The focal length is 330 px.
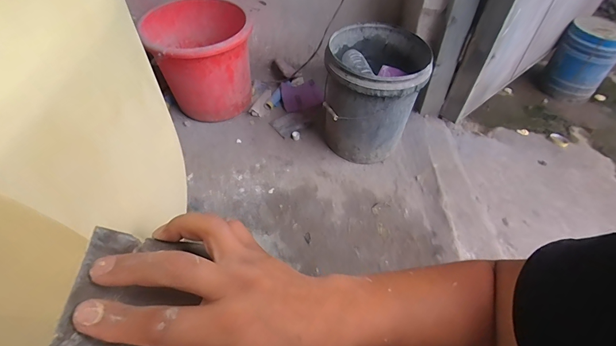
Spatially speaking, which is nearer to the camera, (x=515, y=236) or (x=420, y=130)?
(x=515, y=236)

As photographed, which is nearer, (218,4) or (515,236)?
(515,236)

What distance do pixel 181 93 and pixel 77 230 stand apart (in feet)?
3.572

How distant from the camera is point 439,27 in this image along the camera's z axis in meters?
1.061

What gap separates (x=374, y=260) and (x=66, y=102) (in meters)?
0.832

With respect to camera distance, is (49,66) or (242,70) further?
(242,70)

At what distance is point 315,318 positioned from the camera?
8.75 inches

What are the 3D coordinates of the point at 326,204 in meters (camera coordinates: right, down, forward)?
(0.060, 0.099, 1.045)

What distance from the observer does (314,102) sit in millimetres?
1455

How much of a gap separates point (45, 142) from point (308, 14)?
1.300 meters

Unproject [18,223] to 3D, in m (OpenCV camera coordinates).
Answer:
(-0.134, 0.023, 0.161)

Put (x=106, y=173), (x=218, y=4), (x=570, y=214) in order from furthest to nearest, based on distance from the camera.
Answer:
(x=218, y=4)
(x=570, y=214)
(x=106, y=173)

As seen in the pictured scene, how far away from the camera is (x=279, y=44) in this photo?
143.5cm

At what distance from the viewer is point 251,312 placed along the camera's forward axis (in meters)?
0.205

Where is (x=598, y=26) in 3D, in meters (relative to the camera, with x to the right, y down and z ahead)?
(1.537, -0.775, 1.638)

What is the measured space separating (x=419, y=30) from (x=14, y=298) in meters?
1.208

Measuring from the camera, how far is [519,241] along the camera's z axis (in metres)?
0.954

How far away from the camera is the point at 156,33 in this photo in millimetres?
1258

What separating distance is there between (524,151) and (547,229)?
1.450ft

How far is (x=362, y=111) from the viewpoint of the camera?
0.945 metres

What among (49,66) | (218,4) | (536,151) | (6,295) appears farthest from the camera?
(536,151)

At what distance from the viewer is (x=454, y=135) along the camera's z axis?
128.9 cm

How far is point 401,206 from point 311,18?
2.747 feet
